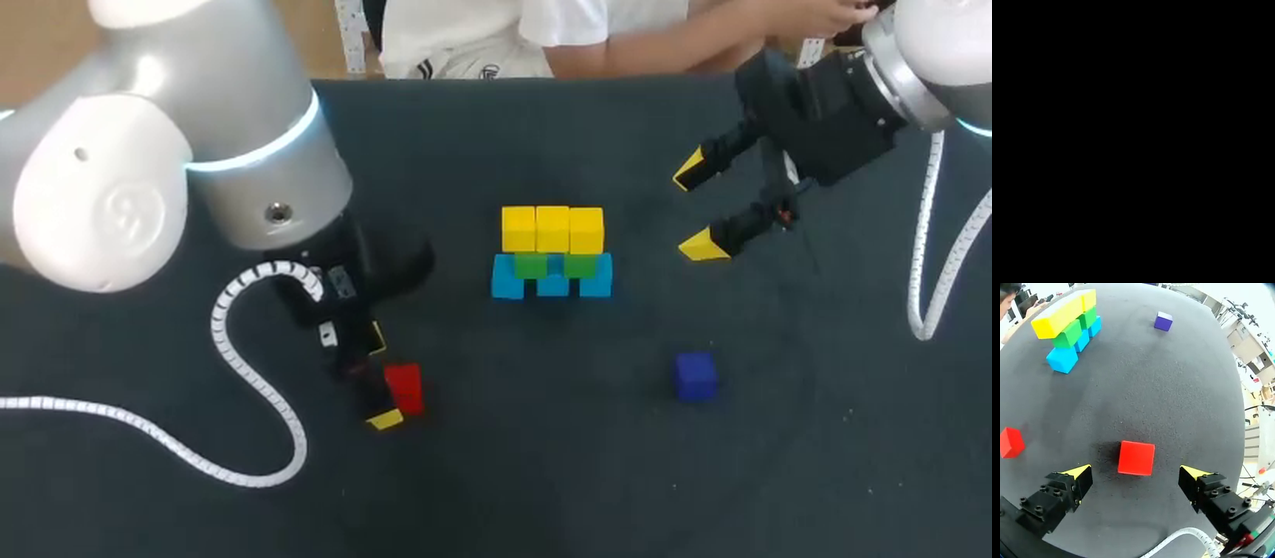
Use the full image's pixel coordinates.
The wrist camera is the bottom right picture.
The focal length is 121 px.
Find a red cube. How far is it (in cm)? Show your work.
Pixel: (1136, 458)
Edges: (1119, 456), (1153, 460)
Size in pixels = √((1153 - 1119)² + (460 - 456)²) = 34 px
Real size ≈ 3.1 cm
Depth = focal length × real size / size in pixels = 121 × 3.1 / 34 = 11.0 cm
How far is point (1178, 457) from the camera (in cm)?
13.8
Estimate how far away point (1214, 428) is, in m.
0.16
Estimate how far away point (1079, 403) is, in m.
0.13
